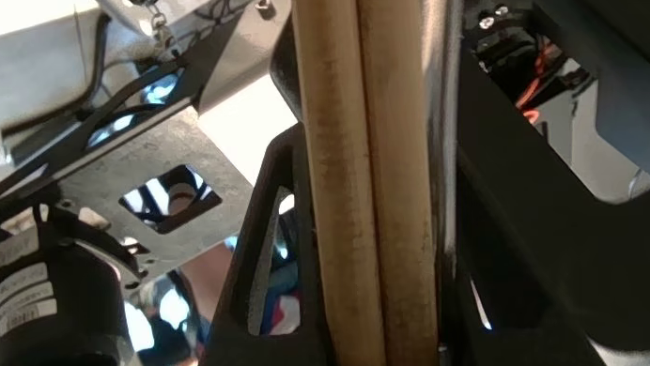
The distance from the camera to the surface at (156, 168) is 39 cm.
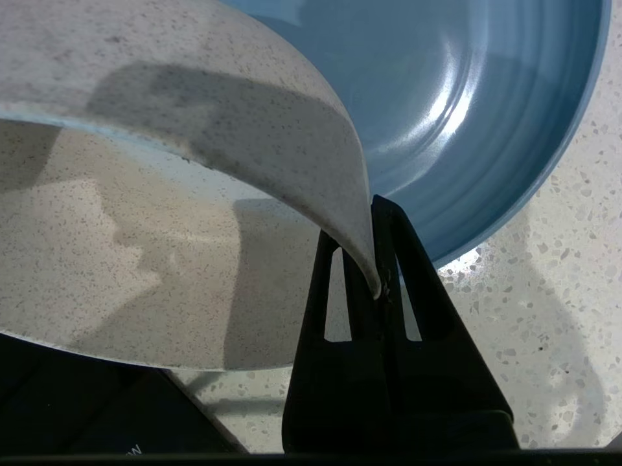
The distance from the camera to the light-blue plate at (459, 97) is 17 cm.
